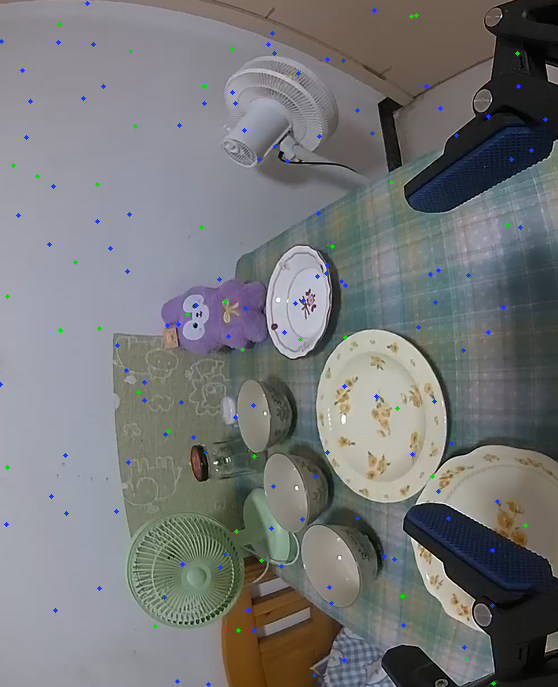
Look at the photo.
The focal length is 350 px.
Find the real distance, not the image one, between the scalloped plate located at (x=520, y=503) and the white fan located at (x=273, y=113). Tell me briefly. My estimate is 0.826 m.
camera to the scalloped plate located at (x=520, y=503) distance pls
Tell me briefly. It's about 0.246 m away.
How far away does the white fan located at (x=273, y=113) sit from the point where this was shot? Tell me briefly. Approximately 0.666 m.
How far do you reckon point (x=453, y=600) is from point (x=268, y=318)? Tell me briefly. roughly 0.513 m
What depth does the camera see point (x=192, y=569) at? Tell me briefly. 0.464 m.
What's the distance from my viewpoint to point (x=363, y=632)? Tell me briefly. Roughly 0.412 m from the viewpoint.
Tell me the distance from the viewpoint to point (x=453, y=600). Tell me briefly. 0.269 m.
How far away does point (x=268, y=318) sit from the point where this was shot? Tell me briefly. Depth: 0.609 m.
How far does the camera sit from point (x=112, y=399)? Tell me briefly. The camera is 0.660 m from point (x=112, y=399).
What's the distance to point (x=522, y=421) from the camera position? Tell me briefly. The depth is 0.263 m.
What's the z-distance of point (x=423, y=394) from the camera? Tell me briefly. Around 0.331 m.
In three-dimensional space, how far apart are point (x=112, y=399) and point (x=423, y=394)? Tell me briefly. My estimate is 0.595 m.
